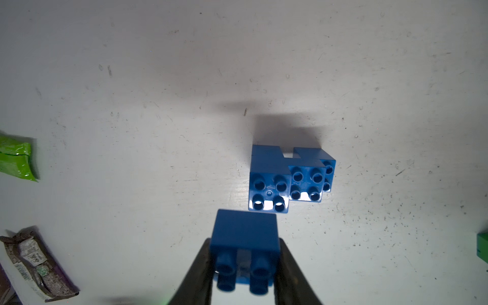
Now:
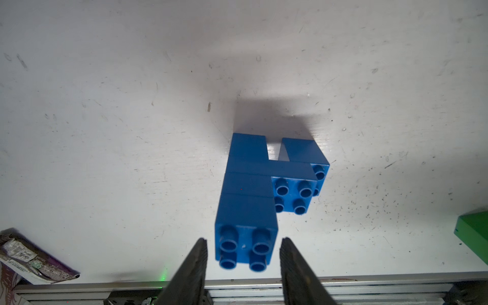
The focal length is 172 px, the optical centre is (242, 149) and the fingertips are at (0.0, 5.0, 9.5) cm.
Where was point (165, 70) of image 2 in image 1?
[215, 82]
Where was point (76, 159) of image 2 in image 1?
[122, 153]
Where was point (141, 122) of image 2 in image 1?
[187, 122]
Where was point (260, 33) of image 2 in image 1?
[289, 59]
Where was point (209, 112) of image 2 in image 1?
[244, 116]
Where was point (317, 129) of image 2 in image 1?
[334, 135]
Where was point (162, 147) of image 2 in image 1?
[200, 145]
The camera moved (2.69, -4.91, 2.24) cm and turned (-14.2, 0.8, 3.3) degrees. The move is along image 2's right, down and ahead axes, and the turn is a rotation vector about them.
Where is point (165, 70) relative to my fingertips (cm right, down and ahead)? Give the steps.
Same point in image 1: (215, 82)
Lens distortion: small
Corrected for the turn = (215, 82) rotated by (14.2, -0.8, -3.3) degrees = (203, 28)
Disparity in y = 28 - 70 = -42 px
Pixels from centre = 28 - 149 = -121 px
Depth = (focal length * move down - pixels from centre * move ahead) / disparity = (172 * (-4.91) - (-121) * 2.24) / (-42) = (-844.52 - (-271.04)) / (-42) = -573.48 / (-42) = 13.7 cm
Right of the camera ~ -6.2 cm
Down from the camera ~ -5.9 cm
Offset = (right, down, depth) - fingertips = (-6.2, -5.9, 13.7) - (0.0, 5.0, 9.5) = (-6.2, -10.9, 4.2) cm
Between the fingers? no
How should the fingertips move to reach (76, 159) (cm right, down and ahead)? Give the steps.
Same point in image 1: (122, 153)
Lens distortion: small
Corrected for the turn = (122, 153) rotated by (14.2, -0.8, -3.3) degrees = (115, 117)
Disparity in y = 117 - 159 = -42 px
Pixels from centre = 117 - 149 = -32 px
Depth = (focal length * move down - pixels from centre * move ahead) / disparity = (172 * (-4.91) - (-32) * 2.24) / (-42) = (-844.52 - (-71.68)) / (-42) = -772.84 / (-42) = 18.4 cm
Right of the camera ~ -17.9 cm
Down from the camera ~ 1.0 cm
Offset = (right, down, depth) - fingertips = (-17.9, 1.0, 18.4) - (0.0, 5.0, 9.5) = (-17.9, -4.0, 8.9) cm
Between the fingers? no
